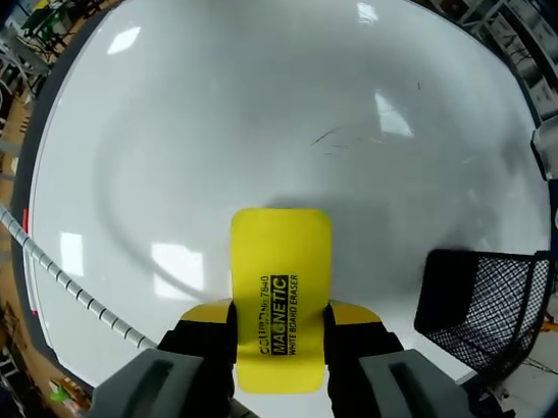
distance from camera to the spot at pixel (373,116)? Somewhere near 14.8 centimeters.
distance from camera to the spot at pixel (404,112)? Somewhere near 15.0 centimeters.
distance from camera to the whiteboard at (255,82)? Somewhere near 14.7 centimeters.
distance from camera to the spot at pixel (123,153)? Somewhere near 13.9 centimeters.
distance from camera to the spot at pixel (282,319)? Somewhere near 8.9 centimeters.
distance from camera to the spot at pixel (349,317)? Somewhere near 8.1 centimeters.
Could you estimate how far the spot at pixel (381,228) is from the camera? The depth is 14.0 centimeters.
Range to the spot at pixel (367,73)? The camera is 15.2 centimeters from the spot at pixel (367,73).
